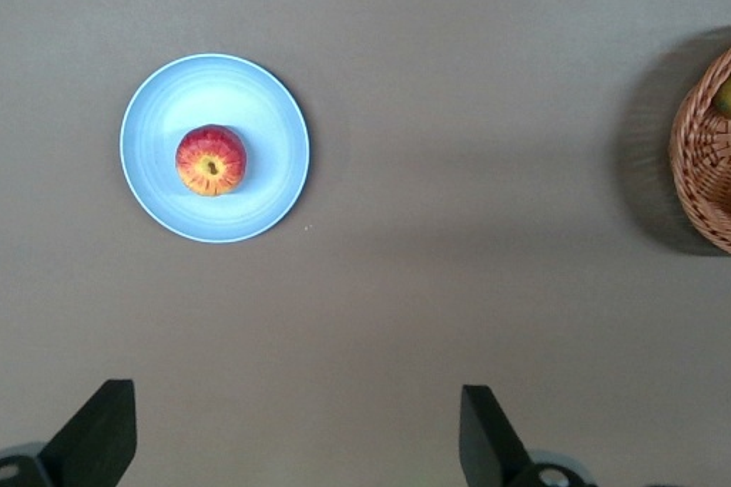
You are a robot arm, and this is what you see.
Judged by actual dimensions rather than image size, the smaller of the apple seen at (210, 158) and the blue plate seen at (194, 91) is the apple.
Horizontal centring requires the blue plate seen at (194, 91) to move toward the right.
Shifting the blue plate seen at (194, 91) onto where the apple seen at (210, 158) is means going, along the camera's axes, 1.1 inches right, 3.0 inches down and 1.8 inches back.
